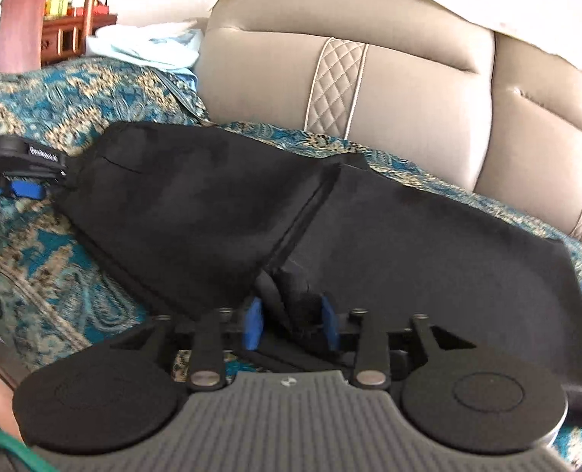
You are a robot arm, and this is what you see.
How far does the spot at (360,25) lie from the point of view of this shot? 18.1 in.
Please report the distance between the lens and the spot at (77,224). 8.0 in.
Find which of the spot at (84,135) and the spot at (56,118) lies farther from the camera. The spot at (84,135).
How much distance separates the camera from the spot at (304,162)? 12.1 in.
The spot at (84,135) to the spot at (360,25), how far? 22.0 in.
